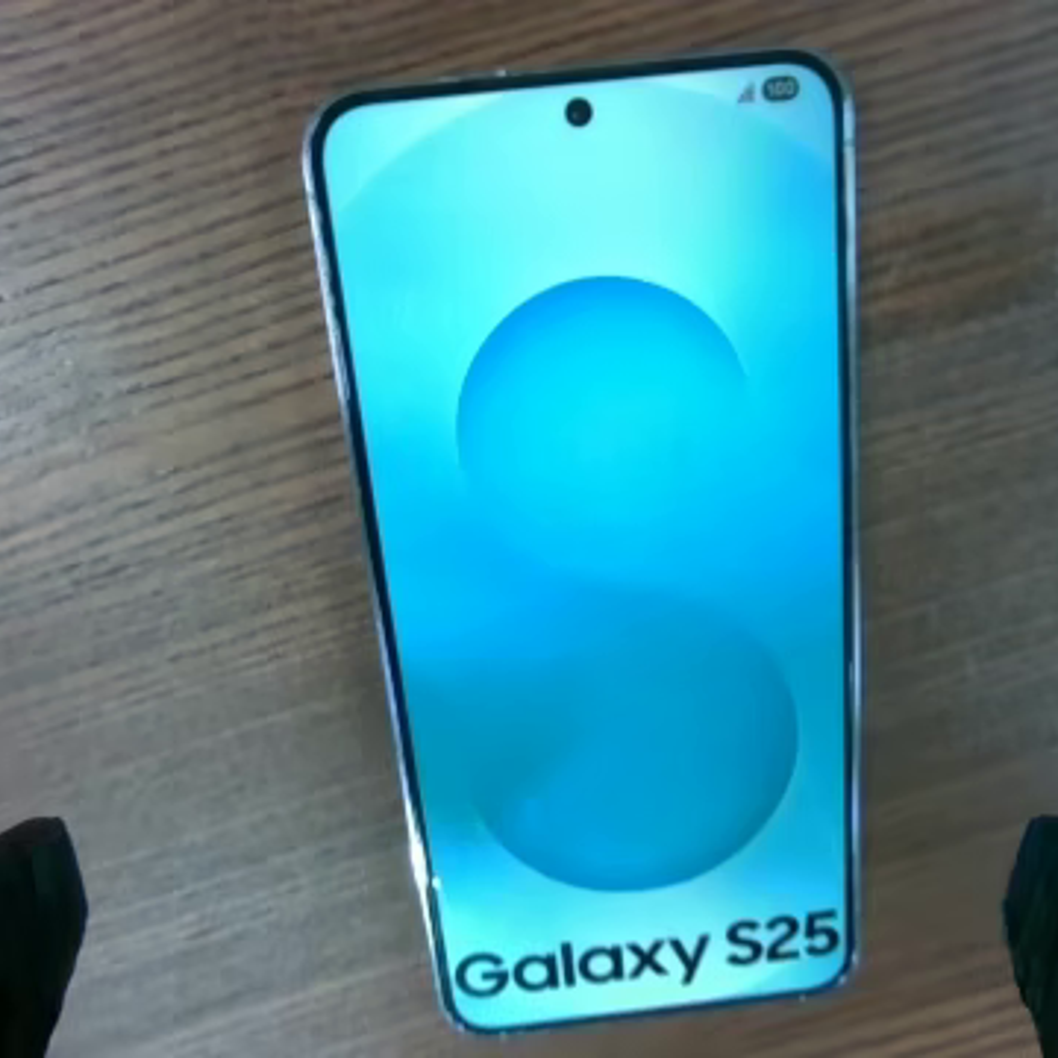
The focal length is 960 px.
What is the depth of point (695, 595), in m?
0.139
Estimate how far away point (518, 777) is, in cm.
14.5
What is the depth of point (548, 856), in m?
0.149
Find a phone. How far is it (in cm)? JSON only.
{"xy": [586, 224], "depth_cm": 12.4}
